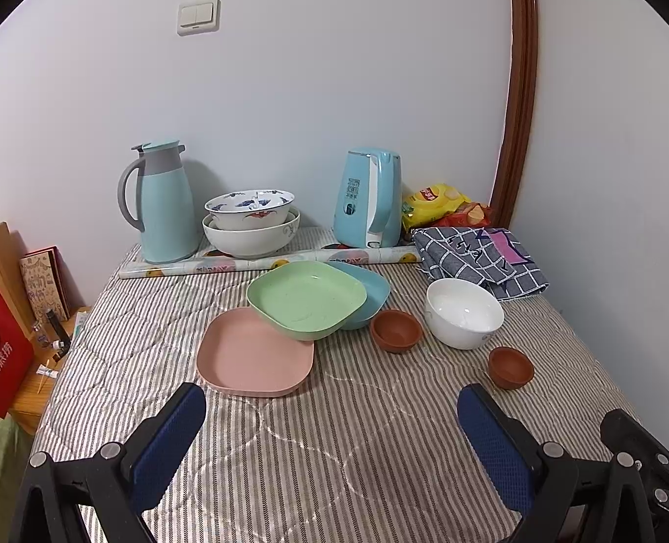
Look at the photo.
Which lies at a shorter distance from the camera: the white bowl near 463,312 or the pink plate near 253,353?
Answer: the pink plate
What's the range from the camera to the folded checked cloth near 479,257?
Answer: 56.7 centimetres
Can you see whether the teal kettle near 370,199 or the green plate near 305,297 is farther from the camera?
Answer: the teal kettle
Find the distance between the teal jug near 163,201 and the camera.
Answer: 49.7 centimetres
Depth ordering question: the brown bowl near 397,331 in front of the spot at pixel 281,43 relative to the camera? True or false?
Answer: true
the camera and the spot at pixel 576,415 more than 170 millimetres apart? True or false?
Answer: true
